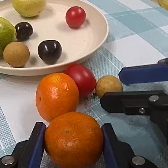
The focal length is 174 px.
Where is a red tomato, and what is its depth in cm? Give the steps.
Position in the image: (75, 17)
Opposite edges: (65, 17), (86, 17)
Apparent size = 86 - 65 = 21 px
Actual size ≈ 3.0 cm
Depth = focal length · actual size / apparent size = 174 · 3.0 / 21 = 24.9 cm
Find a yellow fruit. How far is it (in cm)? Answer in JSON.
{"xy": [29, 2], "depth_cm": 23.2}
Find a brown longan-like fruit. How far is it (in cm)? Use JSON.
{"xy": [16, 54], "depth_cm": 17.0}
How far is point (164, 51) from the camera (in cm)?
24.3
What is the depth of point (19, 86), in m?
0.176
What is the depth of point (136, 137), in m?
0.146
